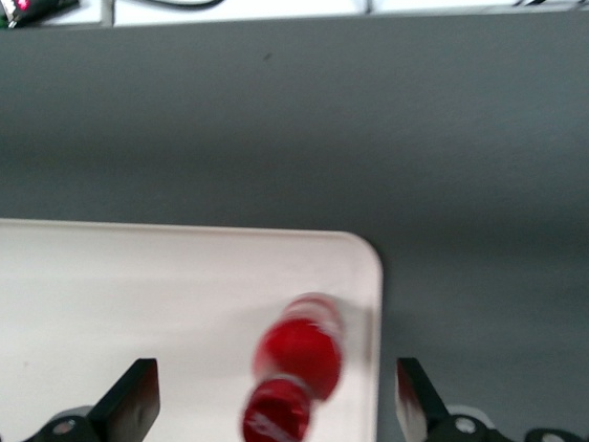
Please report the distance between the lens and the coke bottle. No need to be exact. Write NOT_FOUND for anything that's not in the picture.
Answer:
about 17 centimetres
